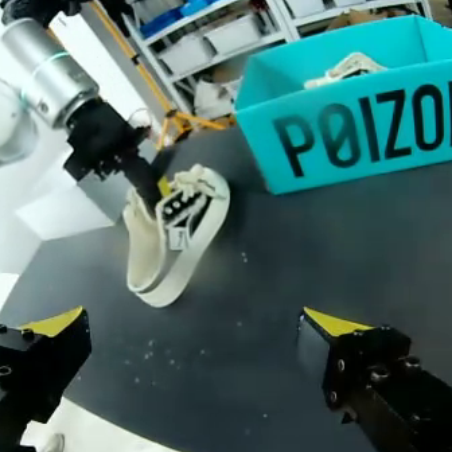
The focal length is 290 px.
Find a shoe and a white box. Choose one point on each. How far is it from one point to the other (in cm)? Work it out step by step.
Shoe: at (171, 242), depth ≈ 40.6 cm
White box: at (240, 34), depth ≈ 185.9 cm
Offset across the image ≈ 148.0 cm
Depth offset = 185.9 - 40.6 = 145.3 cm
Distance = √(offset across the image² + depth offset²) = √(148.0² + 145.3²) = 207.4 cm
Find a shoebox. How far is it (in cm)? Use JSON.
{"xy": [419, 112], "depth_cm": 26.3}
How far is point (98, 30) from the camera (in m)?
1.960
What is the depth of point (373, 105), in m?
0.285
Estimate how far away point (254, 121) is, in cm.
35.9
